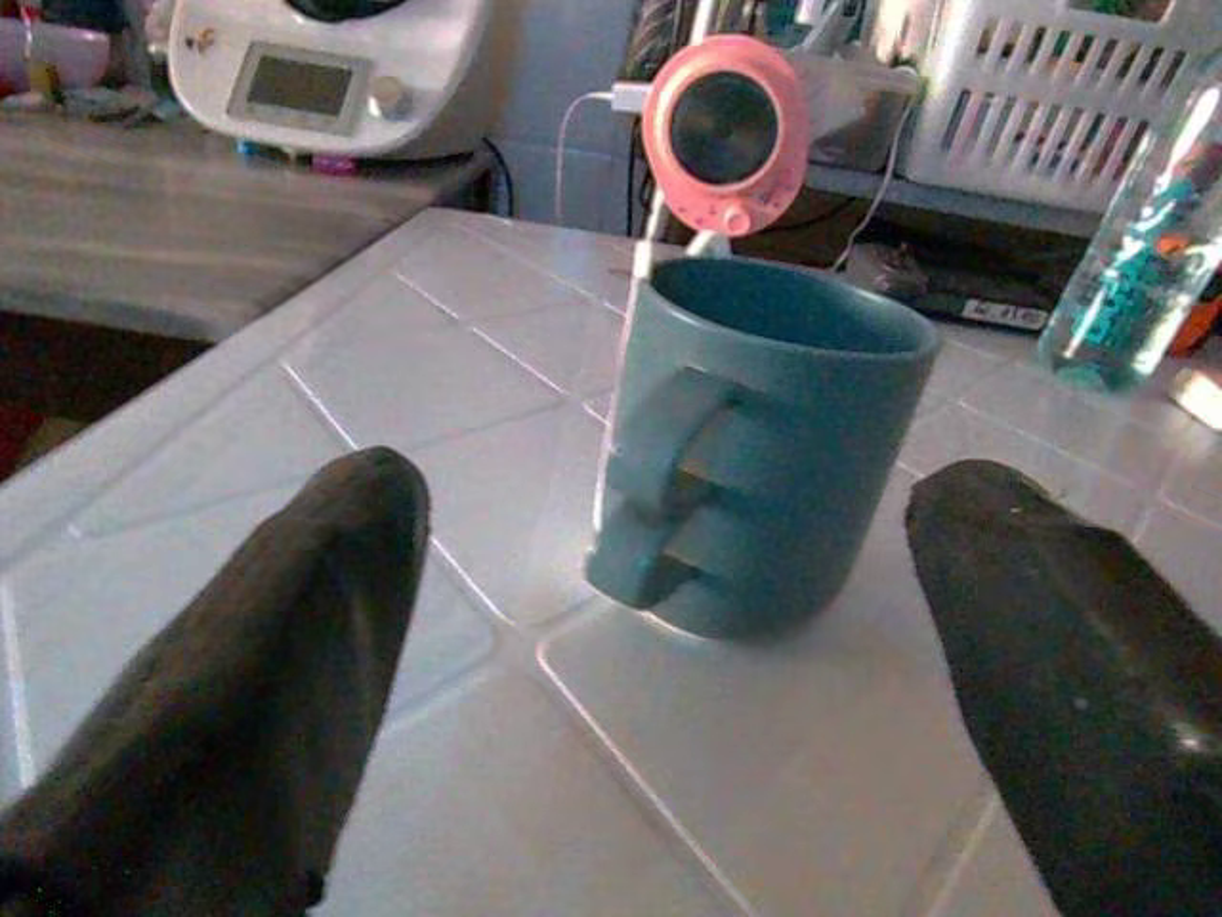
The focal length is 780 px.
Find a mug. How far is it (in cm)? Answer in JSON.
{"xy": [764, 449], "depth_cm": 18.6}
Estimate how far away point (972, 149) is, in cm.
63.7
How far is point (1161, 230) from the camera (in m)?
0.424
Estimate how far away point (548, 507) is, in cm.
25.9
